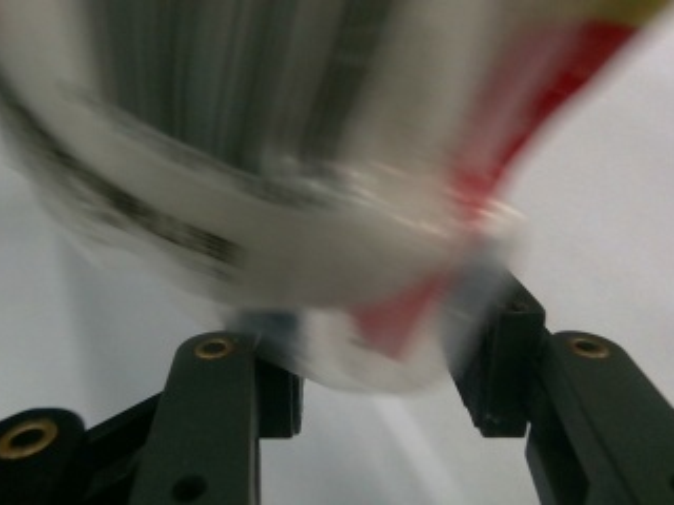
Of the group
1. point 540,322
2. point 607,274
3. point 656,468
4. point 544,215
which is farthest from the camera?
point 544,215

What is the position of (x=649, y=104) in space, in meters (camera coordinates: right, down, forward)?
(0.168, -0.080, 0.244)

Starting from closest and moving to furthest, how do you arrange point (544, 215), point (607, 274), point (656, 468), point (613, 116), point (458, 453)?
point (656, 468), point (458, 453), point (607, 274), point (544, 215), point (613, 116)

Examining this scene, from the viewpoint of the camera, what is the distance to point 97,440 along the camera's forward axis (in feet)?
0.205

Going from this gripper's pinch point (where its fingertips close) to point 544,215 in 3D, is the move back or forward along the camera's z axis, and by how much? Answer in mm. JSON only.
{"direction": "forward", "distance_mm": 87}

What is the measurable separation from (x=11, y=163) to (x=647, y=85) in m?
0.358

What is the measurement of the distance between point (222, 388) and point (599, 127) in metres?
0.243

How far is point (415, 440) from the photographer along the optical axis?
143mm

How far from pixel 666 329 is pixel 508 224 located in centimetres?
6.9

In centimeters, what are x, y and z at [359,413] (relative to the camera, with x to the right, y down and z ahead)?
(0.7, 5.3, 15.0)

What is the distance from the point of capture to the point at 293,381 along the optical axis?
0.079m

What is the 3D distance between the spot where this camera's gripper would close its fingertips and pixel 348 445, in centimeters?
6.3

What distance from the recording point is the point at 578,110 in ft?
0.804

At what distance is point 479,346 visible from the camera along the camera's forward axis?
0.079m

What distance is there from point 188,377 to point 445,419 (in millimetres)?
105

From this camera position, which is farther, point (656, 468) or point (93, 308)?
point (93, 308)

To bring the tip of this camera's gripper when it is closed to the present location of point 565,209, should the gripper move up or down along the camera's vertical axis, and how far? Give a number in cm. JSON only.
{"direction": "up", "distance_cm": 2.5}

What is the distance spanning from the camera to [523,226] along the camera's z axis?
197 millimetres

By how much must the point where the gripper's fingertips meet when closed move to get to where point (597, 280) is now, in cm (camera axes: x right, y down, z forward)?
(9.2, 0.5, 6.3)

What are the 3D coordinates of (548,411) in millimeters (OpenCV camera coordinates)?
(32, 24, 70)

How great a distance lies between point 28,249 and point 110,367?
8.4cm

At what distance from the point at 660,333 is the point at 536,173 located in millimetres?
89

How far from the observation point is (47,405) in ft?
0.527

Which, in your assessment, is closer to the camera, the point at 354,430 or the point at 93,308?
the point at 354,430

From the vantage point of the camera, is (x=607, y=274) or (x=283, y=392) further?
(x=607, y=274)

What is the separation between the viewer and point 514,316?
0.072 meters

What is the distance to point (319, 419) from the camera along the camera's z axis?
15.0 centimetres
